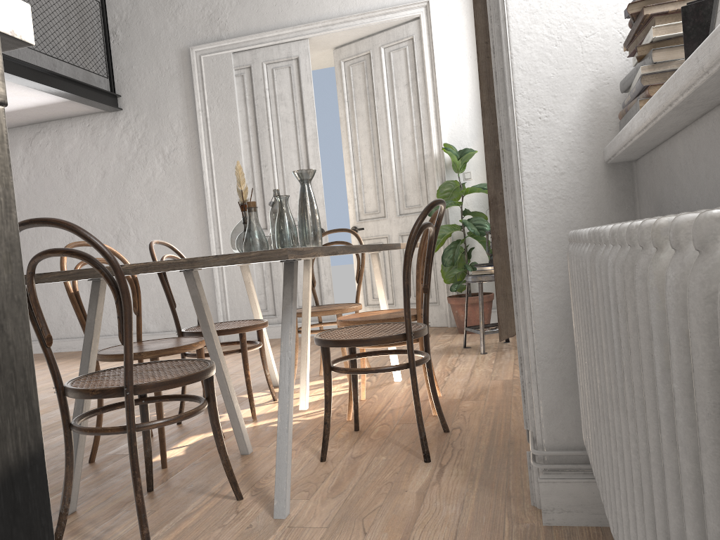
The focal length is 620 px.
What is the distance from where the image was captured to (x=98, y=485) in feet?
7.44

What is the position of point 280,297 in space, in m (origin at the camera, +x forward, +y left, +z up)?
(6.11, 0.78, -0.22)

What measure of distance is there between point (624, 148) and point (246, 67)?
536cm

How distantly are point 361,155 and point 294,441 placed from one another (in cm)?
405

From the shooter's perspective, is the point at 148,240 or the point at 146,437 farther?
the point at 148,240

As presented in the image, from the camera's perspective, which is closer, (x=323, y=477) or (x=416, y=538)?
(x=416, y=538)

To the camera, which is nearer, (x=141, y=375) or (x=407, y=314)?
(x=141, y=375)

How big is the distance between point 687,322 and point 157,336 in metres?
6.44

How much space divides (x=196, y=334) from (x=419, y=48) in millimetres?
3768

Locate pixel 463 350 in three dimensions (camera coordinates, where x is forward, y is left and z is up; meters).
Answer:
(4.38, -0.73, -0.53)

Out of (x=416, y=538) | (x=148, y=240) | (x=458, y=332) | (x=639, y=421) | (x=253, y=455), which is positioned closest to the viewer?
(x=639, y=421)

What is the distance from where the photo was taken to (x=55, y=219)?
5.16ft

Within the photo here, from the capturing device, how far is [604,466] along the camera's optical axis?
102 centimetres

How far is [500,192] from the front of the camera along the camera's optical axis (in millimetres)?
2209

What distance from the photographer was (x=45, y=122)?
665cm

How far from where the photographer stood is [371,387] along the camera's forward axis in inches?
136

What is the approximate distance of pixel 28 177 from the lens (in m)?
6.74

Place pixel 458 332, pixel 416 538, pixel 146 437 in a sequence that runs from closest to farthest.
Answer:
pixel 416 538 < pixel 146 437 < pixel 458 332

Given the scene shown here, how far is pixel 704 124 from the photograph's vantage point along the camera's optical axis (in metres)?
0.95

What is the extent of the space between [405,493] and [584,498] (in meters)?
0.55

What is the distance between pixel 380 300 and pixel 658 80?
7.40ft

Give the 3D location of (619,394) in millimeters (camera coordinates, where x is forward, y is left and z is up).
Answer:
(760, -317, -145)

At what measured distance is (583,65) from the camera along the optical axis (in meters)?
1.54
